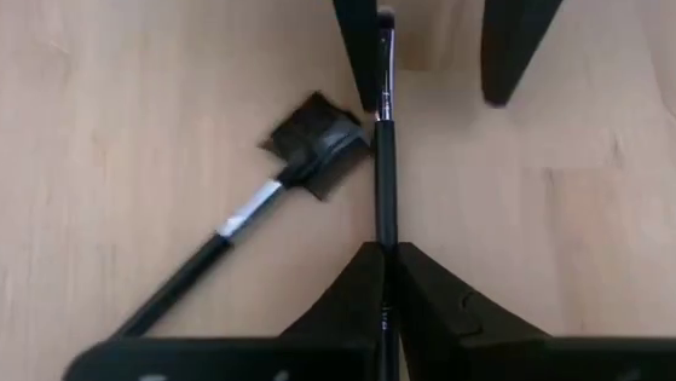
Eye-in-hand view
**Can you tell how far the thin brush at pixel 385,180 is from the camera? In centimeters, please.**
10.2 cm

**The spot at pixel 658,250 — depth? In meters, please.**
0.106 m

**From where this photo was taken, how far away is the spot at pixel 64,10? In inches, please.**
4.6 in

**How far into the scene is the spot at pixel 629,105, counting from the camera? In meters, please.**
0.115 m

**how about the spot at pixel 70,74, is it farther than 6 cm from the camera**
Yep

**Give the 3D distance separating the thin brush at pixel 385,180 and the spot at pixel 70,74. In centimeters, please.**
9.3 cm

